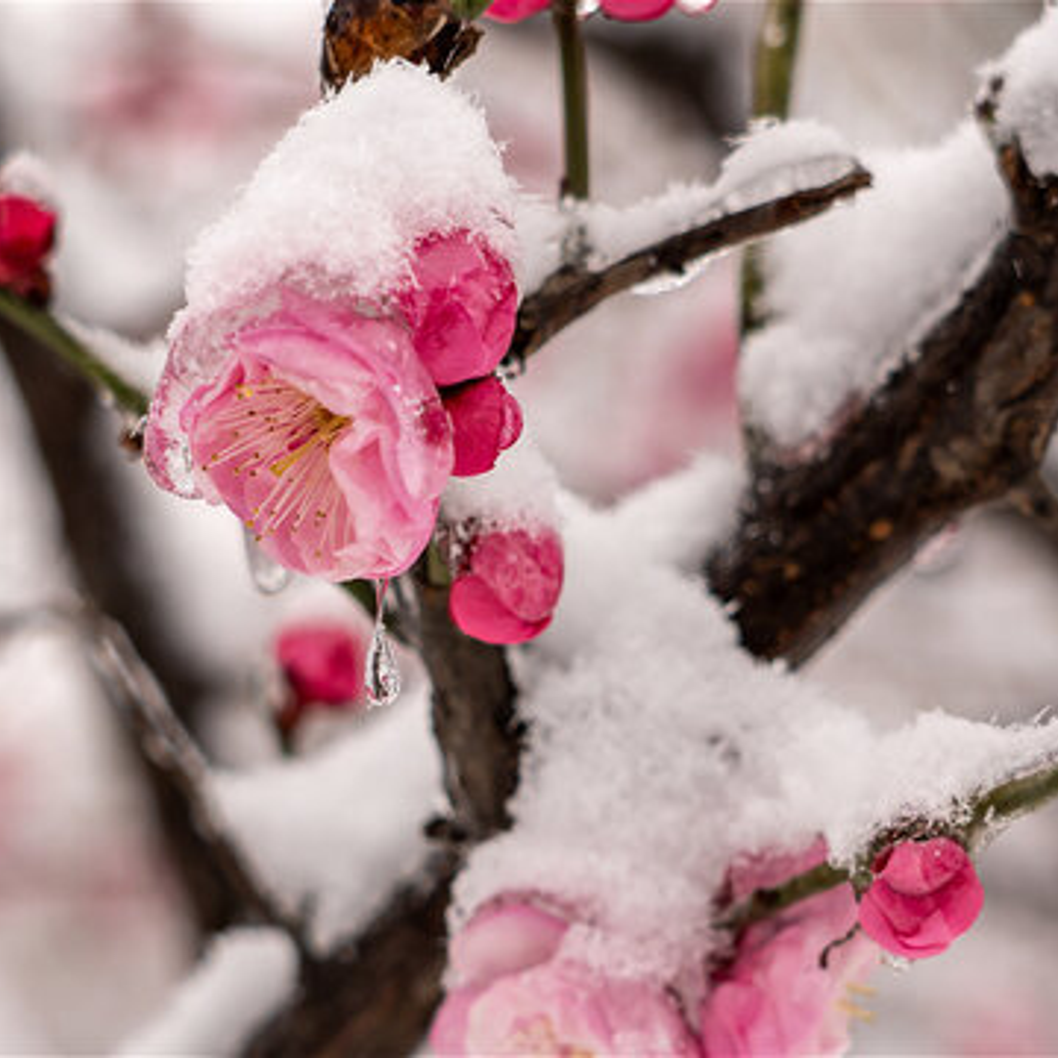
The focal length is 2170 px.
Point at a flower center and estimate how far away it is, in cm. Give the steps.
Location: (286, 462)
Edge pixels: (245, 383), (324, 553)
Size in pixels = √((324 − 245)² + (553 − 383)²) = 187 px
Physical size ≈ 1.6 cm
Depth = focal length × physical size / size in pixels = 2170 × 1.6 / 187 = 18.6 cm
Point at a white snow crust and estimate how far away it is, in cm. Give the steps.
Location: (357, 195)
Edge pixels: (186, 283), (486, 130)
Size in pixels = √((486 − 186)² + (283 − 130)²) = 337 px
Physical size ≈ 2.5 cm
Depth = focal length × physical size / size in pixels = 2170 × 2.5 / 337 = 16.1 cm
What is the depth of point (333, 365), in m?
0.159
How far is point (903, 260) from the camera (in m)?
0.242
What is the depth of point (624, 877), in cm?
21.1
